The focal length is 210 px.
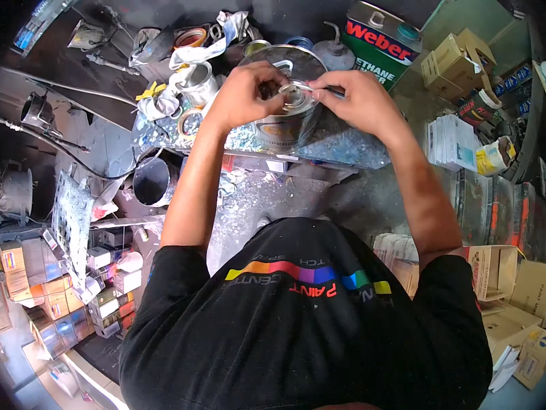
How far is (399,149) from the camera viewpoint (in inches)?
8.65

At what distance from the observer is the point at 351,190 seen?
1.394 metres

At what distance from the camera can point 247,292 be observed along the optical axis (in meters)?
0.220

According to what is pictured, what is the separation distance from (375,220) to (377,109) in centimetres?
132.5

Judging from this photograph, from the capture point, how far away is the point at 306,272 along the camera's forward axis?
0.269m

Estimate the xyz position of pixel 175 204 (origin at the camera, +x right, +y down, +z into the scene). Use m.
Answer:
(-0.160, -0.001, 0.317)

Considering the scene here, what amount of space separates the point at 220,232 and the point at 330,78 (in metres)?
1.340

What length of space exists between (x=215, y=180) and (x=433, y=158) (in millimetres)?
1635

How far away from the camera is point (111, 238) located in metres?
1.233

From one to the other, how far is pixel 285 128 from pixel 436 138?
1.531 metres

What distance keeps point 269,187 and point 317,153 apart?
3.038ft

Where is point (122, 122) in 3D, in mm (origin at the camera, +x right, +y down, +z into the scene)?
(-603, -338, 632)

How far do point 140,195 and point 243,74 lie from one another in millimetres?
1152

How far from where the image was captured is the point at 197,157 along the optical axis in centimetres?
30.1

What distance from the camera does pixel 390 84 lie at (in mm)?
387

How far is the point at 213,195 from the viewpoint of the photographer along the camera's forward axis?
347 mm

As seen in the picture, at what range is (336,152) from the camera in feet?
1.646

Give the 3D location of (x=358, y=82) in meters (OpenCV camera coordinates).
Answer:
(0.102, -0.151, 0.210)
